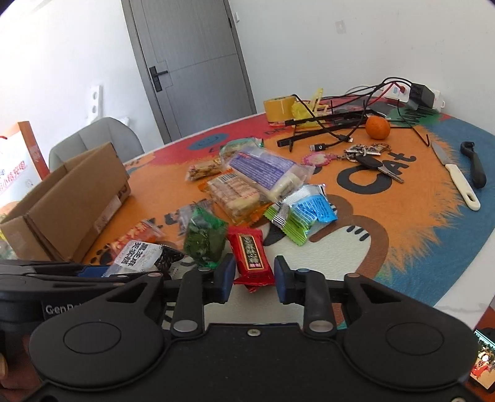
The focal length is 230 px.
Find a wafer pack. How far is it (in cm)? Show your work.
Pixel: (235, 193)
Endpoints: (222, 209), (249, 184)
Apparent size = √((249 - 222)² + (209 - 184)²) = 37 px
Actual size ≈ 3.9 cm
Distance = focal length × actual size / apparent size = 230 × 3.9 / 37 = 24.2 cm
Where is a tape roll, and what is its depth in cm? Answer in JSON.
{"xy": [278, 110], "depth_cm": 48.1}
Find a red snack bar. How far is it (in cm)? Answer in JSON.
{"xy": [252, 258], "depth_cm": 13.1}
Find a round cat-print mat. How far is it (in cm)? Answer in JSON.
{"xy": [418, 216], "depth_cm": 17.5}
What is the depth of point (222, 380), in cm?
3.8
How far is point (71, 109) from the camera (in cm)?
139.3
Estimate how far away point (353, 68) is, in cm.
67.4
